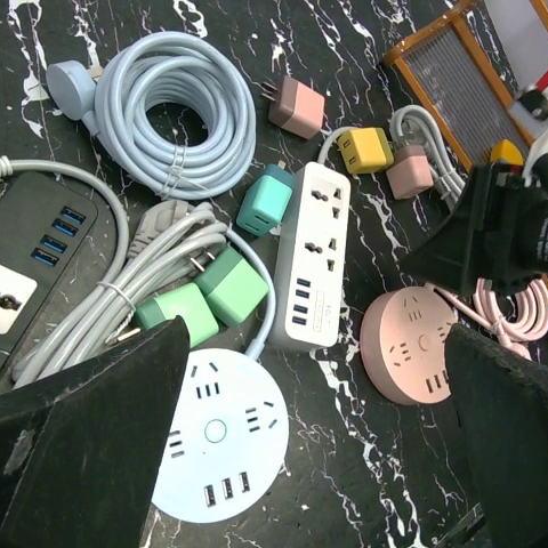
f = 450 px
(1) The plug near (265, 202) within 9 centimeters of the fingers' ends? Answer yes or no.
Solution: no
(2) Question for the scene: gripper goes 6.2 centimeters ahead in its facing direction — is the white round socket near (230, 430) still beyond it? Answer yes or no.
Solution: no
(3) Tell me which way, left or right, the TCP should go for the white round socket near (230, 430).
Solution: Left!
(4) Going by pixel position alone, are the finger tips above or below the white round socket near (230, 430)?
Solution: Above
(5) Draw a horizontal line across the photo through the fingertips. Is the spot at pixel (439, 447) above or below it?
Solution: Below
